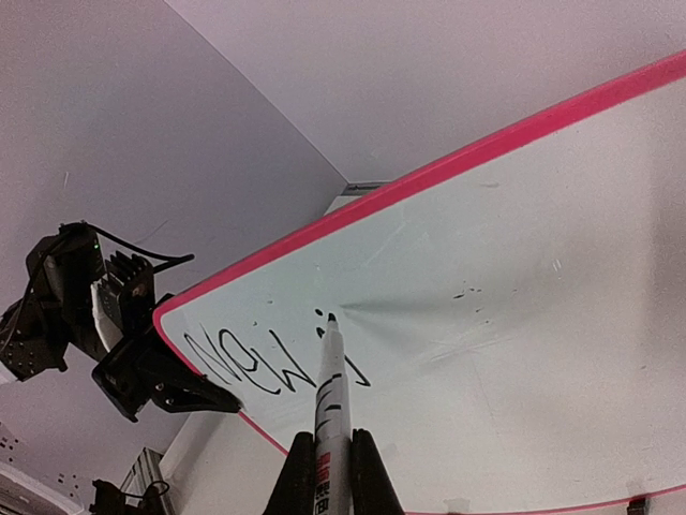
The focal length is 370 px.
Hey, which is nearer the camera, the black-and-white marker pen located at (330, 397) or the lettering located at (257, 359)?
Answer:
That's the black-and-white marker pen.
Identify the one closer to the camera: the whiteboard located at (515, 268) or pixel (404, 330).
Answer:
The whiteboard located at (515, 268) is nearer the lens.
Report the point-to-point distance between the black-and-white marker pen located at (330, 397) and the lettering located at (257, 359).
Answer:
I get 109 millimeters.
Is pixel (164, 99) or pixel (51, 161) the nearer one?
Answer:
Pixel (51, 161) is nearer the lens.
depth of pixel (605, 20)
Answer:
The depth is 232 millimeters.
Does pixel (568, 358) fall at a range of less than 270 millimeters from the camera? (Y/N)
Answer:
Y
